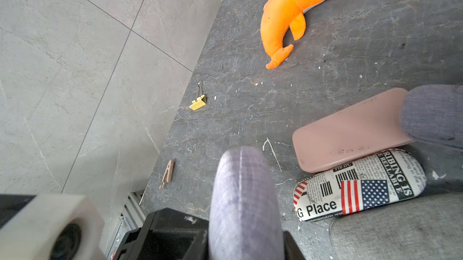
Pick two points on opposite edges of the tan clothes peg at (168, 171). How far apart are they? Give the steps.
True size ≈ 8.0 cm
Edge pixels: (164, 186), (173, 158)
Apparent size = √((173 - 164)² + (186 - 158)²) = 29 px
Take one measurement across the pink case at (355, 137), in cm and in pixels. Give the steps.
True size ≈ 7.0 cm
Edge pixels: (346, 107), (362, 157)
Apparent size = √((362 - 346)² + (157 - 107)²) = 52 px
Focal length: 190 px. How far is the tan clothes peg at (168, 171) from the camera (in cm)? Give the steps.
Depth = focal length · true size / apparent size = 190 · 8.0 / 29 = 52.4 cm
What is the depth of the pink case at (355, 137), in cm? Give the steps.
Depth = focal length · true size / apparent size = 190 · 7.0 / 52 = 25.6 cm
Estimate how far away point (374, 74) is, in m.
0.295
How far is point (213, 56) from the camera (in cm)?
55.7
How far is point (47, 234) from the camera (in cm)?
8.0
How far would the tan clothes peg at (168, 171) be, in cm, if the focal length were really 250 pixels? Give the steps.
Depth = focal length · true size / apparent size = 250 · 8.0 / 29 = 69.0 cm
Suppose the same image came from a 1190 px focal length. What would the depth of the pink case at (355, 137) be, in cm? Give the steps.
Depth = focal length · true size / apparent size = 1190 · 7.0 / 52 = 160.2 cm
